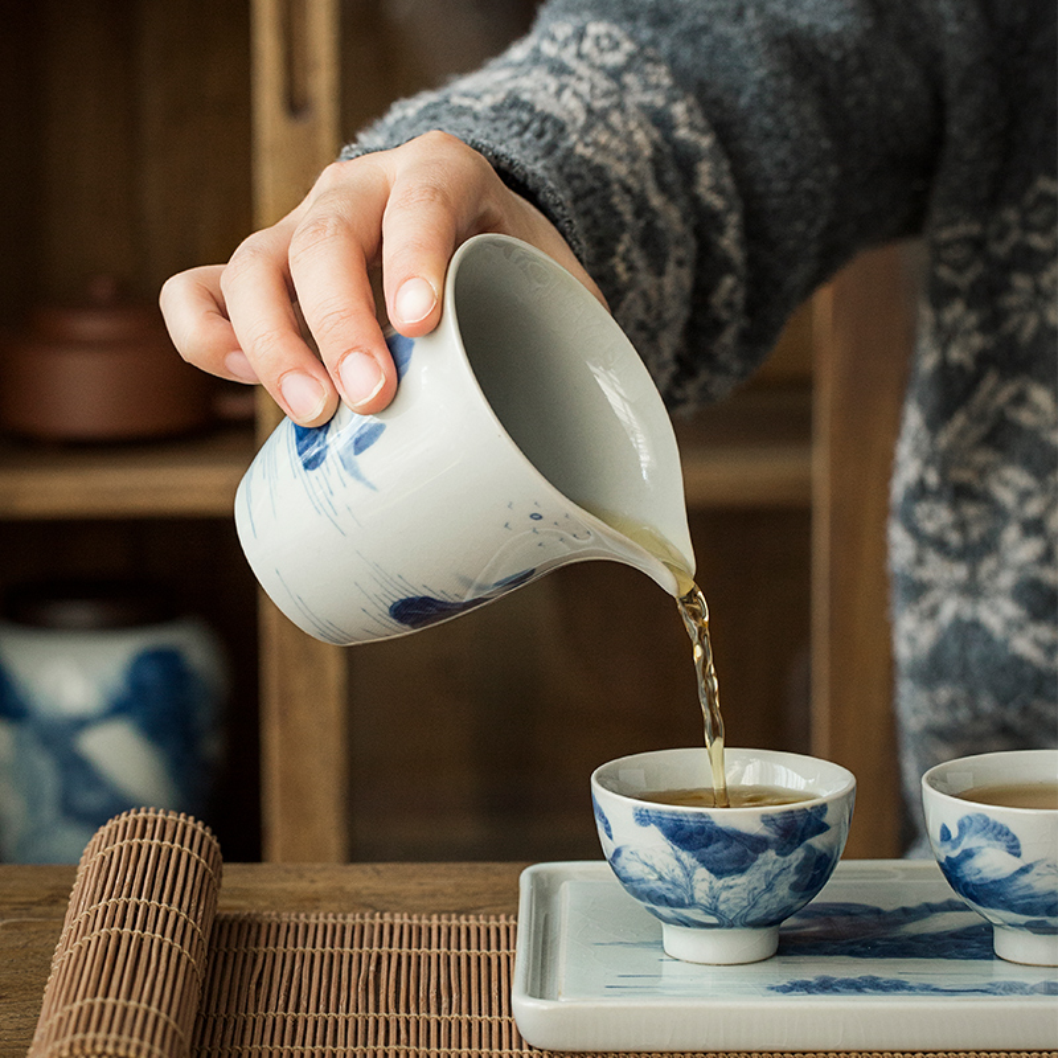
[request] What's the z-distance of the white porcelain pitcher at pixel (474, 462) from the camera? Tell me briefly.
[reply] The z-distance from the camera to the white porcelain pitcher at pixel (474, 462) is 46.8cm.
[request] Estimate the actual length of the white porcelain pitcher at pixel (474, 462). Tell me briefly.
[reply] The maximum extent of the white porcelain pitcher at pixel (474, 462) is roughly 10.3cm.
